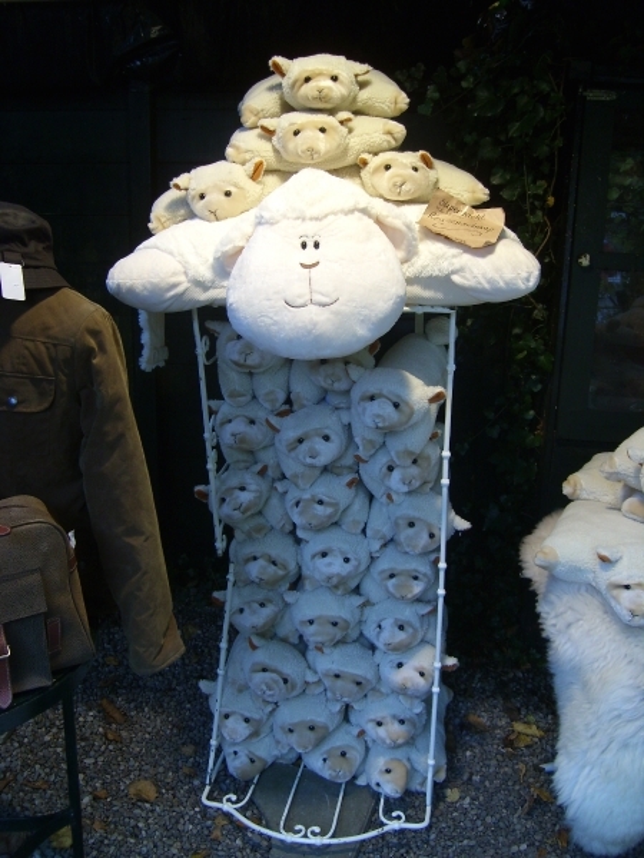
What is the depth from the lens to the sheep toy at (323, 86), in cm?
182.6
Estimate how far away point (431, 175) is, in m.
1.762
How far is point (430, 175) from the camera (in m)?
1.762
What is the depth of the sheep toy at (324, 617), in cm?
210.3
